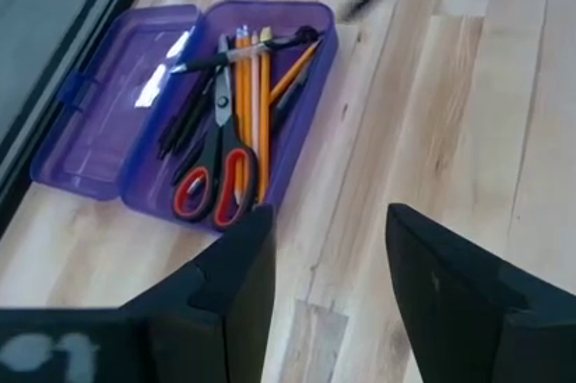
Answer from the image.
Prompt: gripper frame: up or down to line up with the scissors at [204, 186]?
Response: down

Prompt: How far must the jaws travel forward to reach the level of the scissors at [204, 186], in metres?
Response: 0.250 m

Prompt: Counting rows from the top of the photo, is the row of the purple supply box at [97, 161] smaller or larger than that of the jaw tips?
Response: smaller

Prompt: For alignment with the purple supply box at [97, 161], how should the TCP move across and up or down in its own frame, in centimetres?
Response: 20.5 cm left, 11.0 cm down

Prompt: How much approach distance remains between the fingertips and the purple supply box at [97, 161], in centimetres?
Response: 31.7 cm

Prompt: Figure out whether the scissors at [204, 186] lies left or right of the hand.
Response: left

